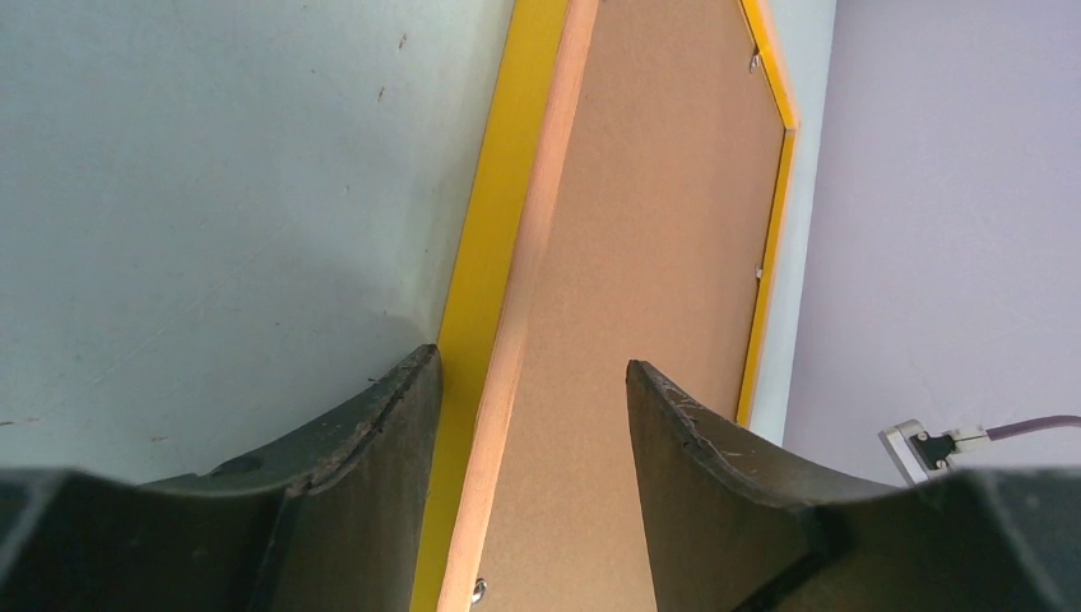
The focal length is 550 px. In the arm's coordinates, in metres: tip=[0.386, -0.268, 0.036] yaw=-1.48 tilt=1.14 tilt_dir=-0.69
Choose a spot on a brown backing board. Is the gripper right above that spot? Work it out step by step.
Brown backing board: at (646, 287)
Where the gripper would land: (507, 367)
Offset right in the image ≈ 0.123 m
Offset up in the image ≈ 0.008 m
Image right, in the arm's axes = (cos(yaw), sin(yaw)) = (cos(-1.48), sin(-1.48)) = (0.091, -0.996)
Image up, in the arm's axes = (-sin(yaw), cos(yaw)) = (0.996, 0.091)
Move = offset right * image right + offset up * image up = 0.123 * (0.091, -0.996) + 0.008 * (0.996, 0.091) = (0.019, -0.122) m
Goal = tip + move = (0.386, -0.268) + (0.019, -0.122) = (0.405, -0.390) m
Distance to move = sqrt(0.019^2 + (-0.122)^2) = 0.123 m
Lined up (within 0.02 m)? 0.123 >= 0.02, so no
